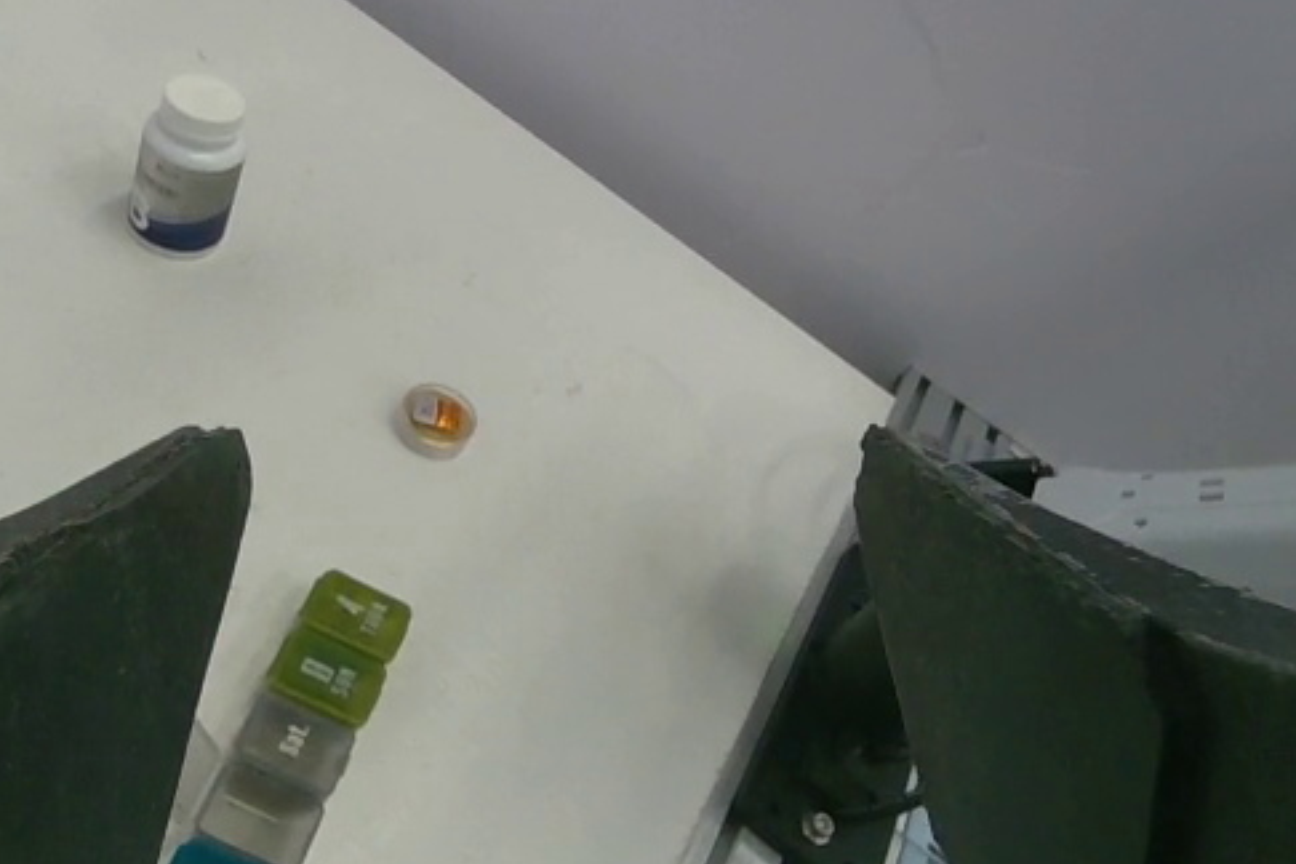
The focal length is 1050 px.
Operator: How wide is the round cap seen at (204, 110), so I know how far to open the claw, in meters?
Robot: 0.039 m, roughly.
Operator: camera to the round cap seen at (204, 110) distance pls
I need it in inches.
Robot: That's 19.7 in.
